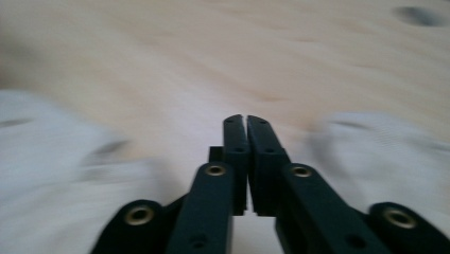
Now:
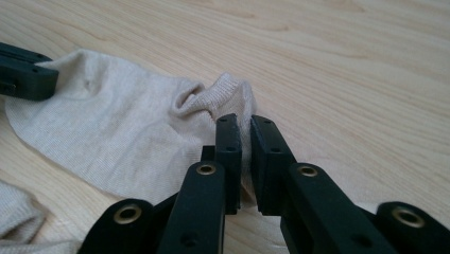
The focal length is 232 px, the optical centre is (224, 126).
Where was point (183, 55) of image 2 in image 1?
[228, 53]
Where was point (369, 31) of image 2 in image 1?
[372, 47]
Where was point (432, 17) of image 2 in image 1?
[418, 42]
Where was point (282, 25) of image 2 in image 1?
[305, 37]
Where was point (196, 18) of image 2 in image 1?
[236, 25]
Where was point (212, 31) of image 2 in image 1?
[250, 37]
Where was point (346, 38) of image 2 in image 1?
[354, 51]
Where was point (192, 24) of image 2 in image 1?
[233, 30]
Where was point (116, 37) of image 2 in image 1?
[172, 34]
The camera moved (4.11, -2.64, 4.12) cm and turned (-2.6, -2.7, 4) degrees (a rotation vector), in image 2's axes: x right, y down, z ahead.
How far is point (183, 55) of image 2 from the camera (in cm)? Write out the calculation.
Match in image 1: (228, 53)
Lens distortion: small
Without the rotation = (228, 53) rotated by (2.6, 2.7, -4) degrees = (234, 41)
Parallax in x = 234 − 183 = 51 px
Pixels from centre = 234 − 224 = 10 px
Depth = (focal length × move right − pixels from centre × move ahead) ÷ parallax = (232 × 4.11 − 10 × 4.12) ÷ 51 = (953.52 − 41.2) ÷ 51 = 912.32 ÷ 51 = 17.9 cm
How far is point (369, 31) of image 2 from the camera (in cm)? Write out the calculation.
Match in image 1: (372, 47)
Lens distortion: small
Without the rotation = (372, 47) rotated by (2.6, 2.7, -4) degrees = (384, 21)
Parallax in x = 384 − 369 = 15 px
Pixels from centre = 384 − 224 = 160 px
Depth = (focal length × move right − pixels from centre × move ahead) ÷ parallax = (232 × 4.11 − 160 × 4.12) ÷ 15 = (953.52 − 659.2) ÷ 15 = 294.32 ÷ 15 = 19.6 cm
